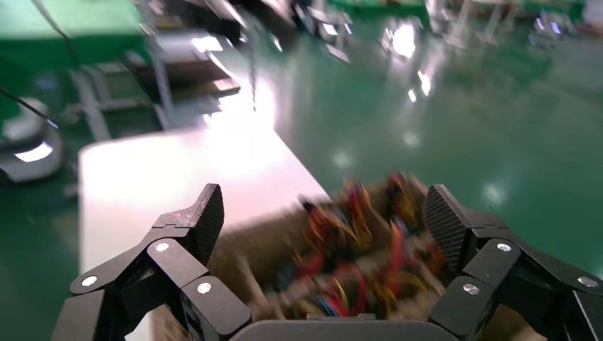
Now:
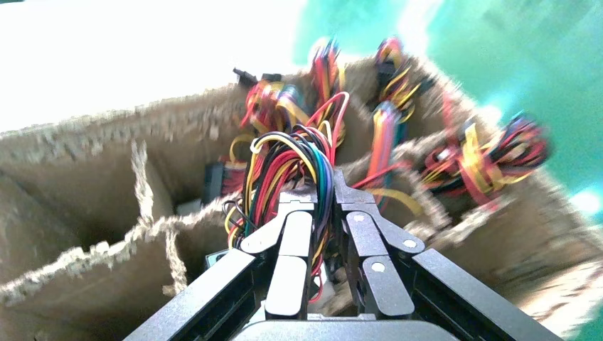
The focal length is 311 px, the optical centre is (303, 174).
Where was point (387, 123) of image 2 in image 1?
[400, 232]
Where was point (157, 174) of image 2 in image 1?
[250, 271]
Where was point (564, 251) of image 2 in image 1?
hidden
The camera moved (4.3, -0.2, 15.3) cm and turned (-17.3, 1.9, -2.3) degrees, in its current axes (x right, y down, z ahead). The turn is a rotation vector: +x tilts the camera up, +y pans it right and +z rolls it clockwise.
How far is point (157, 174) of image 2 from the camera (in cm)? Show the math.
Same point in image 1: (250, 271)
Lens distortion: small
With the camera's turn undone = (250, 271) rotated by (17.3, -1.9, 2.3) degrees = (240, 172)
Shift in x = 240 - 157 = 83 px
Pixels from centre = 240 - 303 = -63 px
Depth = (focal length * move right - pixels from centre * move ahead) / shift = (311 * 4.3 - (-63) * 15.3) / 83 = (1337.3 - (-963.9)) / 83 = 2301.2 / 83 = 27.7 cm
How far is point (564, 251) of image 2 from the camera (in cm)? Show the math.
Same point in image 1: hidden, so can't triangulate
Depth by eye ~ 24.7 cm
